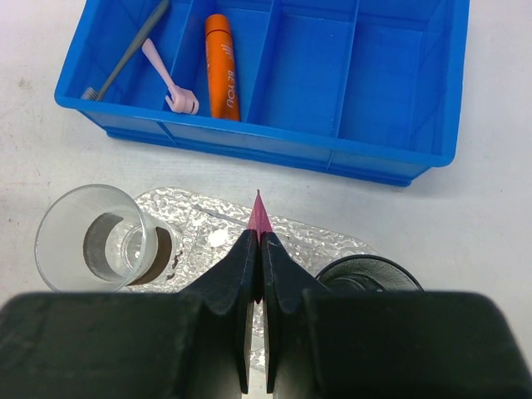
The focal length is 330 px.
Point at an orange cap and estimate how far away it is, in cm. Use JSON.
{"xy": [217, 22], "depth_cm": 35.3}
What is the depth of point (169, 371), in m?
0.03
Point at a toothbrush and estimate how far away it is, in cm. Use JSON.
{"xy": [181, 100], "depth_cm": 26.5}
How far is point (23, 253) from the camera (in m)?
0.35
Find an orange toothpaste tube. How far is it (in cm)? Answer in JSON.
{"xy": [219, 41], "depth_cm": 34.8}
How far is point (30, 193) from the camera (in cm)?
36.4
